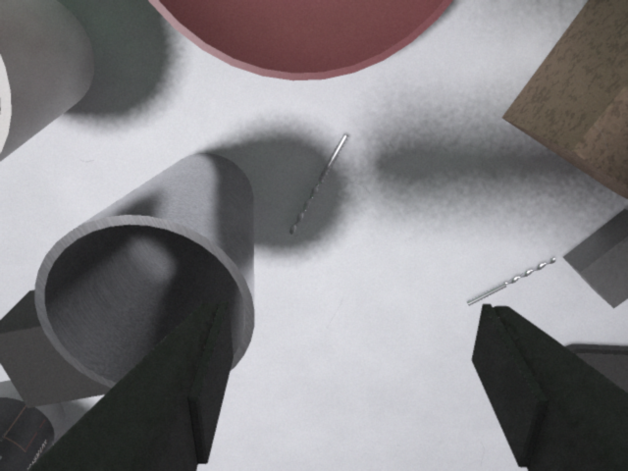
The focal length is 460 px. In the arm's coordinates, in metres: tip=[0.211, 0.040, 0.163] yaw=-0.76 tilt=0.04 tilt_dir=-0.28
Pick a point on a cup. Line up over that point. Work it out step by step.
Cup: at (151, 268)
Going straight down, the gripper lands at: (326, 173)
Offset right in the image: about -0.081 m
Offset up in the image: about -0.032 m
Image right, in the arm's axes = (cos(yaw), sin(yaw)) = (cos(-0.76), sin(-0.76)) = (0.725, -0.689)
Image up, in the arm's axes = (-sin(yaw), cos(yaw)) = (0.689, 0.725)
Move = offset right * image right + offset up * image up = -0.081 * (0.725, -0.689) + (-0.032) * (0.689, 0.725) = (-0.081, 0.033) m
Target = tip + move = (0.211, 0.040) + (-0.081, 0.033) = (0.130, 0.073) m
Distance to move = sqrt((-0.081)^2 + 0.033^2) = 0.087 m
Lined up before the move (within 0.02 m)? 0.087 >= 0.02, so no
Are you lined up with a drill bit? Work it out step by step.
Drill bit: at (320, 180)
Going straight down, the gripper lands at: (326, 173)
Offset right in the image: about -0.003 m
Offset up in the image: about -0.004 m
Image right, in the arm's axes = (cos(yaw), sin(yaw)) = (cos(-0.76), sin(-0.76)) = (0.725, -0.689)
Image up, in the arm's axes = (-sin(yaw), cos(yaw)) = (0.689, 0.725)
Move = offset right * image right + offset up * image up = -0.003 * (0.725, -0.689) + (-0.004) * (0.689, 0.725) = (-0.005, -0.001) m
Target = tip + move = (0.211, 0.040) + (-0.005, -0.001) = (0.206, 0.039) m
Distance to move = sqrt((-0.005)^2 + (-0.001)^2) = 0.005 m
Lined up (within 0.02 m)? 0.005 < 0.02, so yes
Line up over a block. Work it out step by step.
Block: at (604, 260)
Going straight down, the gripper lands at: (326, 173)
Offset right in the image: about 0.148 m
Offset up in the image: about -0.043 m
Image right, in the arm's axes = (cos(yaw), sin(yaw)) = (cos(-0.76), sin(-0.76)) = (0.725, -0.689)
Image up, in the arm's axes = (-sin(yaw), cos(yaw)) = (0.689, 0.725)
Move = offset right * image right + offset up * image up = 0.148 * (0.725, -0.689) + (-0.043) * (0.689, 0.725) = (0.078, -0.133) m
Target = tip + move = (0.211, 0.040) + (0.078, -0.133) = (0.289, -0.093) m
Distance to move = sqrt(0.078^2 + (-0.133)^2) = 0.154 m
Lined up before the move (within 0.02 m)? 0.154 >= 0.02, so no
